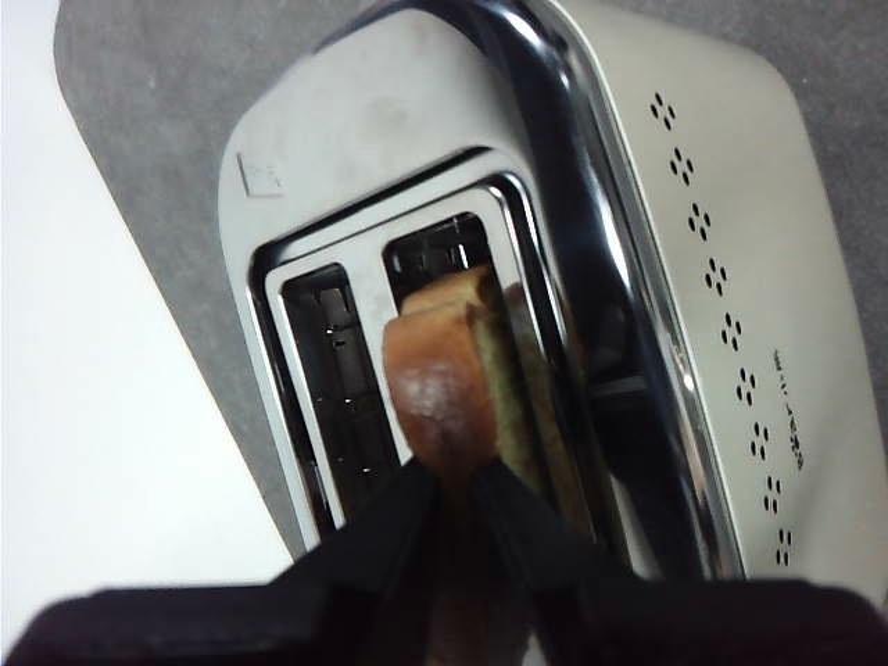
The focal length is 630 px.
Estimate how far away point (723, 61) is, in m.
0.201
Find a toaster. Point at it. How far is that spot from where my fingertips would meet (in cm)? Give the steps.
Where the fingertips would meet: pixel (459, 485), depth ≈ 12.3 cm
Toaster: pixel (612, 156), depth ≈ 13.0 cm
Ahead = object depth - fingertip depth = 13.0 - 12.3 = 0.7 cm
Right of the fingertips ≈ 3.1 cm
Down from the fingertips ≈ -6.6 cm
Total distance = √(ahead² + right² + down²) = √(0.7² + 3.1² + (-6.6)²) = 7.3 cm
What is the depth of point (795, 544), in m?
0.162
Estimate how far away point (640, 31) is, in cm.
16.2
